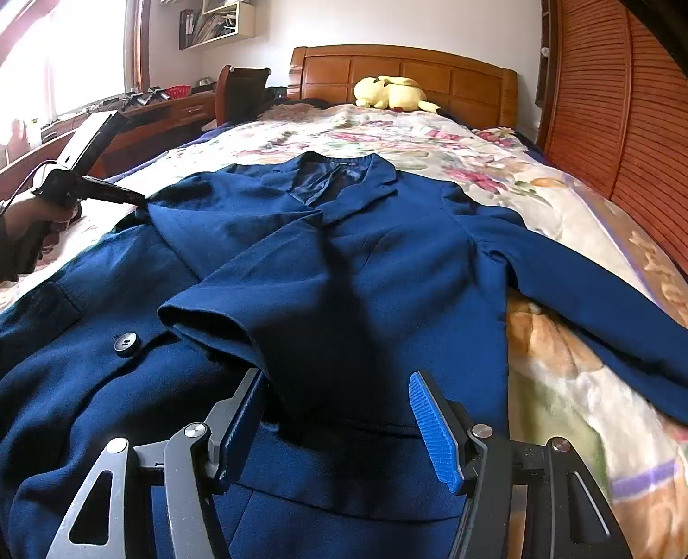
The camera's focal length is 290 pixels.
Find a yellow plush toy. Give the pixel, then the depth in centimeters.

(392, 93), 128.9 cm

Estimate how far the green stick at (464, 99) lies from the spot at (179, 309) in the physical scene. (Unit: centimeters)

No green stick visible

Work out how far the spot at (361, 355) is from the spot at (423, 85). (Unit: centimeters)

179.2 cm

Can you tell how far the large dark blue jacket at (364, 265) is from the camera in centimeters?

23.6 cm

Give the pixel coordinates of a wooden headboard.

(406, 70)

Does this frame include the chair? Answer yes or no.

Yes

